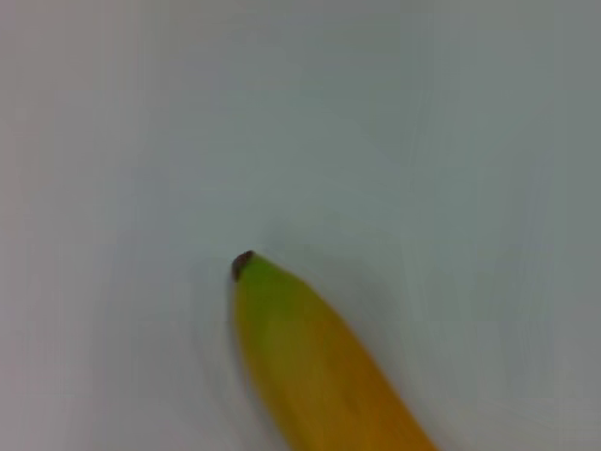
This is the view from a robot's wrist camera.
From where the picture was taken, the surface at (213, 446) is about 23.9 cm away.
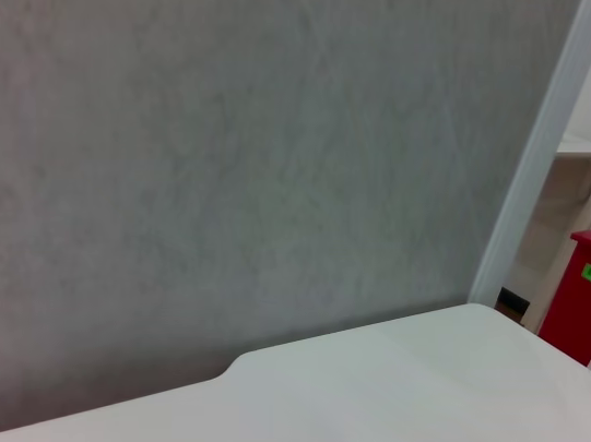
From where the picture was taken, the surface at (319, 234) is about 61.0 cm away.
